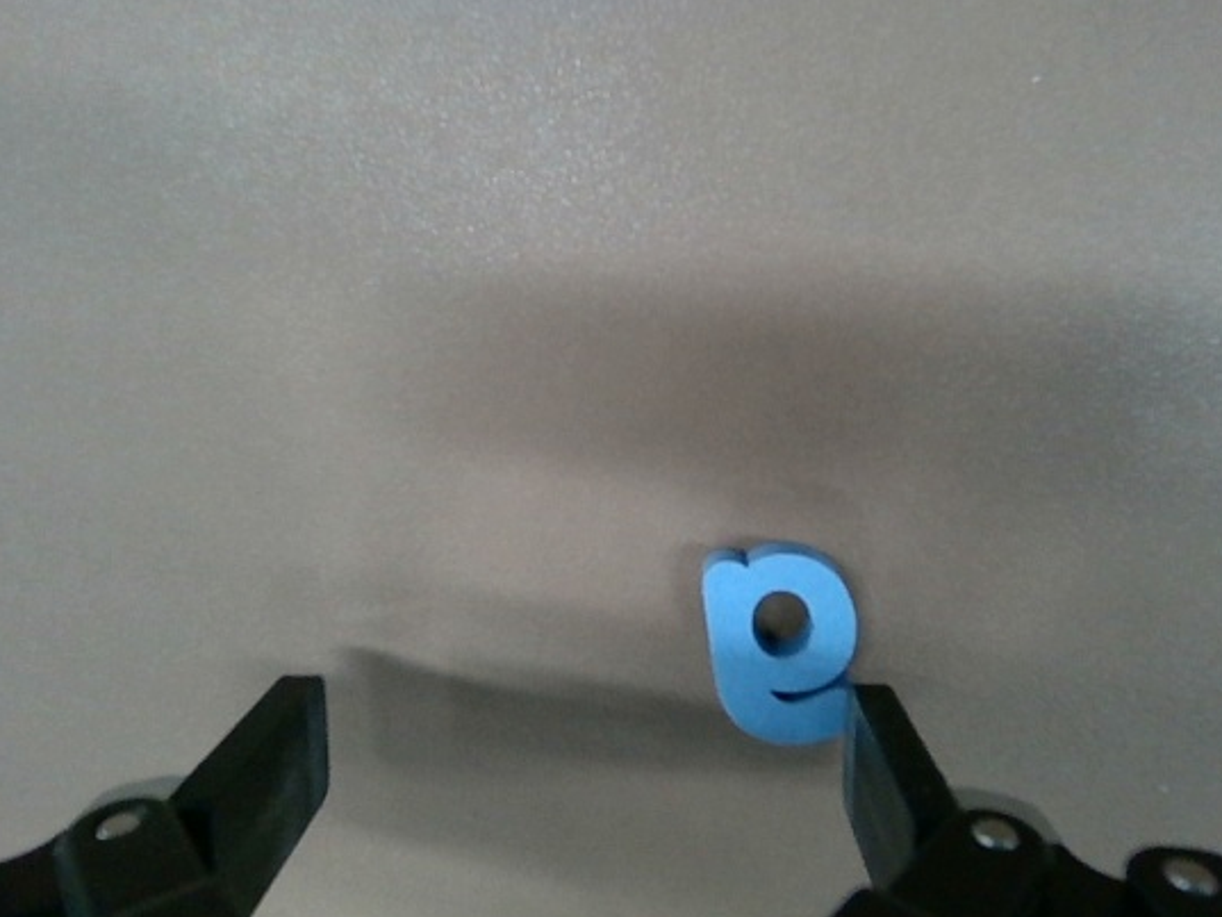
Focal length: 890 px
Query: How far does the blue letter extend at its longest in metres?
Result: 0.034
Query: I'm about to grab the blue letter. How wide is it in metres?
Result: 0.023
